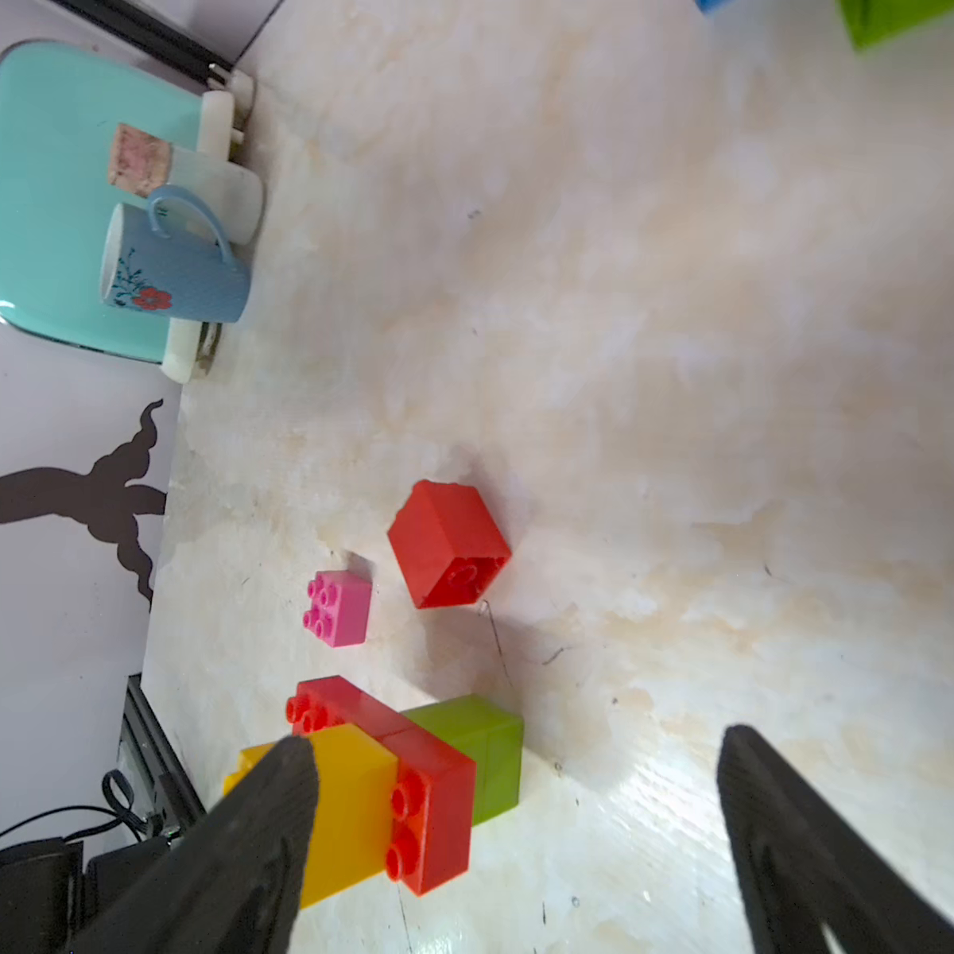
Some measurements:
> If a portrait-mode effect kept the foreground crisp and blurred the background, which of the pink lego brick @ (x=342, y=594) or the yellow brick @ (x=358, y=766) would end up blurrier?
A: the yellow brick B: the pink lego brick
B: the pink lego brick
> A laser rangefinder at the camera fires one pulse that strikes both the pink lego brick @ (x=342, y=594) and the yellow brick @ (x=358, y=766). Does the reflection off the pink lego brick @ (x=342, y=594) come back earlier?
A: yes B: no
B: no
